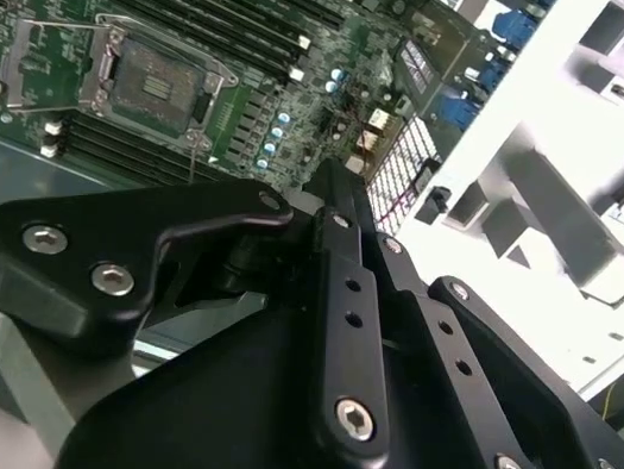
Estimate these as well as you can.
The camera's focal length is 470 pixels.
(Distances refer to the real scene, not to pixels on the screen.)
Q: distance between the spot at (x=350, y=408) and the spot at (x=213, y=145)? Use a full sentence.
In the real scene, the spot at (x=350, y=408) and the spot at (x=213, y=145) are separated by 31.8 cm, point to point.
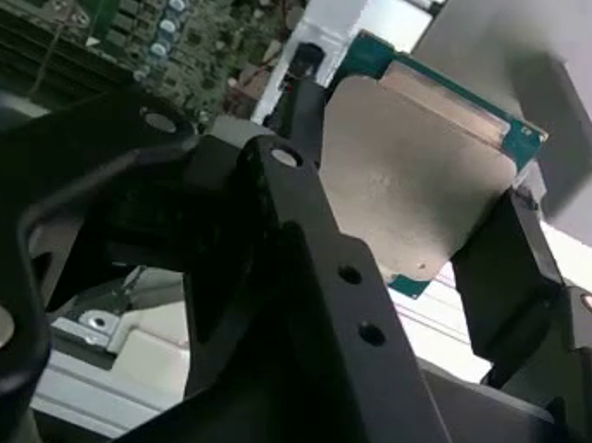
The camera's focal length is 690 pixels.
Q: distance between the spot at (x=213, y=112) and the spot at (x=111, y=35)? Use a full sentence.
In the real scene, the spot at (x=213, y=112) and the spot at (x=111, y=35) are separated by 6.9 cm, point to point.
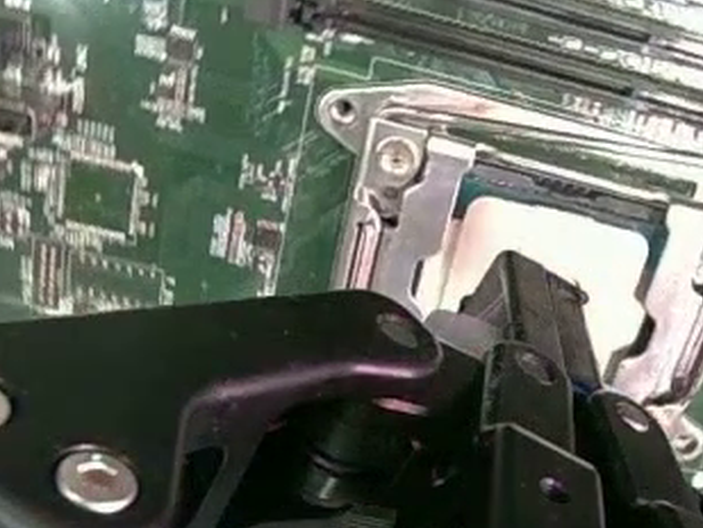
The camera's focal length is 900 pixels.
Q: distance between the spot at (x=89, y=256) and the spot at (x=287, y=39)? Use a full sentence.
In the real scene, the spot at (x=89, y=256) and the spot at (x=287, y=39) are separated by 6.4 cm, point to point.
